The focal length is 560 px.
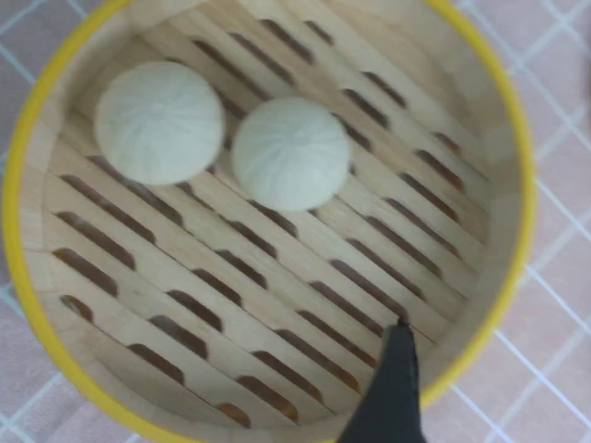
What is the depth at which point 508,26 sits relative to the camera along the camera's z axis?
0.991 feet

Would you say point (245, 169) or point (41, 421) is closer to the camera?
point (245, 169)

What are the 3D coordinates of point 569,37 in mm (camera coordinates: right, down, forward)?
(153, -103, 306)

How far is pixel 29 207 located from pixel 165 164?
56 mm

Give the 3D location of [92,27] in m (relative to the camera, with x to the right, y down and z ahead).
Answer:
(-0.078, -0.075, 0.226)

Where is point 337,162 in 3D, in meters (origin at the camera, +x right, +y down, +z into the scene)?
(0.017, -0.025, 0.232)

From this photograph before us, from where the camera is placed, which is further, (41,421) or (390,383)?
(41,421)

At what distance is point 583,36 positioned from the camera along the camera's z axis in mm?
306

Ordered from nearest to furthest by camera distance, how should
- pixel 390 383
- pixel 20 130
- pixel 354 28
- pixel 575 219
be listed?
1. pixel 390 383
2. pixel 20 130
3. pixel 354 28
4. pixel 575 219

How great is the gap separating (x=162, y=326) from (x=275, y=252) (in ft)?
0.196

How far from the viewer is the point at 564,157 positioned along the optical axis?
0.990 ft

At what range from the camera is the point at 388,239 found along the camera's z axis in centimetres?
26.3

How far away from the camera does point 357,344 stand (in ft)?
0.845

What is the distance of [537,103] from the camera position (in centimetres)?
30.2

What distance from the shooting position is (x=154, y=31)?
9.91 inches

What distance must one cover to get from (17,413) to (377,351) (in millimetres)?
168

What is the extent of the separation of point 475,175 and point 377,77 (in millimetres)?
66

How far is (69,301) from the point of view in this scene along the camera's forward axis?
0.796ft

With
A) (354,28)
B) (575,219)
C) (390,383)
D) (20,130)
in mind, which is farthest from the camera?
(575,219)

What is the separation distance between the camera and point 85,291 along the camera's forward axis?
9.60 inches

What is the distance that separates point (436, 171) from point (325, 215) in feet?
0.197

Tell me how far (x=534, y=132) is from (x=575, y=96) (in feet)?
0.107

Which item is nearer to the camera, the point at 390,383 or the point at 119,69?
the point at 390,383
